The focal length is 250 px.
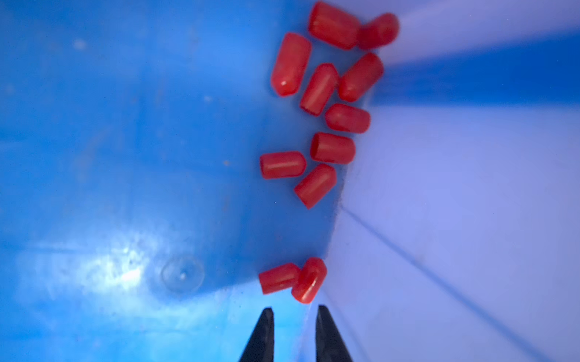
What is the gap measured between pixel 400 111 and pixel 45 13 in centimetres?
11.6

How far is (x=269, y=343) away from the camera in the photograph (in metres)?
0.076

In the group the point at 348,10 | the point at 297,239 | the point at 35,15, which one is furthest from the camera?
the point at 297,239

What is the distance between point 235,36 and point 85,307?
11.0 cm

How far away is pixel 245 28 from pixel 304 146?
0.152 ft

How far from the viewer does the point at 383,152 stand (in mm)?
97

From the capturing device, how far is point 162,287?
10.3 centimetres

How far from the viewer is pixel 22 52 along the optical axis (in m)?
0.073

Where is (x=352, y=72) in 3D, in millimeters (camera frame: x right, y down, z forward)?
(26, -41, 98)

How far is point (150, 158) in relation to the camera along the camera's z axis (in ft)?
0.293

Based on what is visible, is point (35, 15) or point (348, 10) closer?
point (35, 15)

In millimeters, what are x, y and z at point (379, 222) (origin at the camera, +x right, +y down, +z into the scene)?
(35, 15, 95)

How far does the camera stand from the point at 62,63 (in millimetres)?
76

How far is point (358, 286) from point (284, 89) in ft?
0.258

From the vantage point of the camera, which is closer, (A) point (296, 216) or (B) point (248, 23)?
(B) point (248, 23)

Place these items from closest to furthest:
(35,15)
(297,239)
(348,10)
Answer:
1. (35,15)
2. (348,10)
3. (297,239)

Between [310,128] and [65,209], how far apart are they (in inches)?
3.60

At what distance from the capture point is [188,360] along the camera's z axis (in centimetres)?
11.4

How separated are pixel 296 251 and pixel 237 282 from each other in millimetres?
29

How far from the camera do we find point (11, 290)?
3.48 inches

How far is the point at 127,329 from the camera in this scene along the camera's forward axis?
4.06 inches

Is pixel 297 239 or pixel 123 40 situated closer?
pixel 123 40

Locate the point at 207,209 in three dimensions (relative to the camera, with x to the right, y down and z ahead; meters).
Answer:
(-0.033, 0.011, 0.100)
